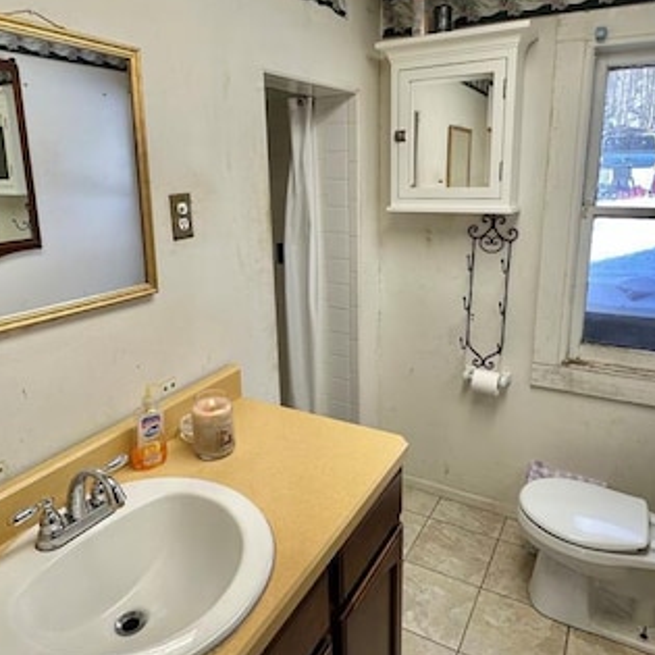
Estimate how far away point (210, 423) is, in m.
1.200
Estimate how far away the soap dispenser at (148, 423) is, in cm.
116.5
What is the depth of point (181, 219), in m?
1.291
